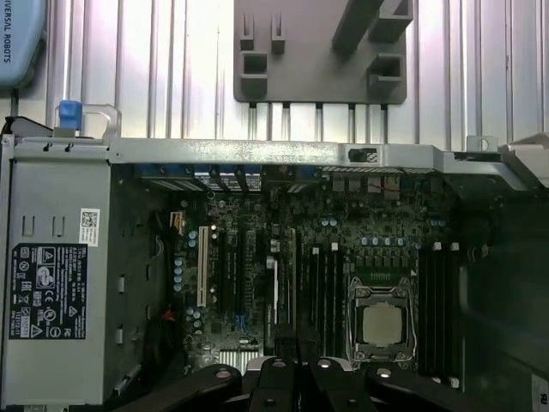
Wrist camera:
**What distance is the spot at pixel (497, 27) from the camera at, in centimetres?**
The spot at pixel (497, 27) sits about 42.2cm away.

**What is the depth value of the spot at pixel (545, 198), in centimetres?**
The spot at pixel (545, 198) sits about 26.3cm away.

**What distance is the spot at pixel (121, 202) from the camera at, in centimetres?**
About 25.2cm from the camera.

